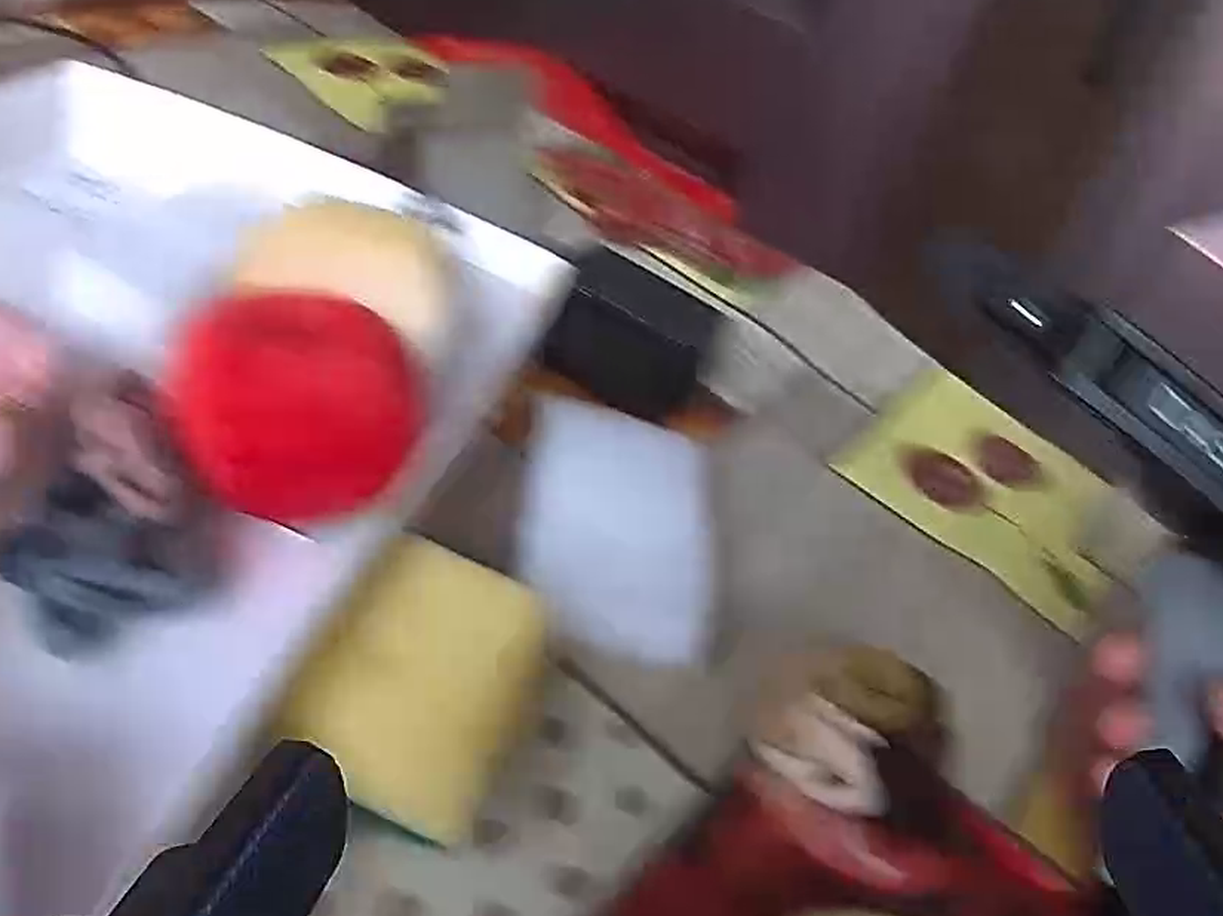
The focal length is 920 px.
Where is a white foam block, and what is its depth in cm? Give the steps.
Pixel: (617, 526)
Endpoints: (521, 518), (713, 546)
Apparent size = √((713 − 521)² + (546 − 518)²) = 194 px
True size ≈ 5.4 cm
Depth = focal length × true size / apparent size = 920 × 5.4 / 194 = 25.6 cm
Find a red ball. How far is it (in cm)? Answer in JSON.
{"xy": [291, 415], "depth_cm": 18.9}
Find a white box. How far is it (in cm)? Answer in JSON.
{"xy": [498, 312], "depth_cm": 28.9}
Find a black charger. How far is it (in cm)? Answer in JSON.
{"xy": [624, 334], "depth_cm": 31.3}
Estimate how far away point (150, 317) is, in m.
0.252
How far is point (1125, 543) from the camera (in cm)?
39.0
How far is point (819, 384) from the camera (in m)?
0.393
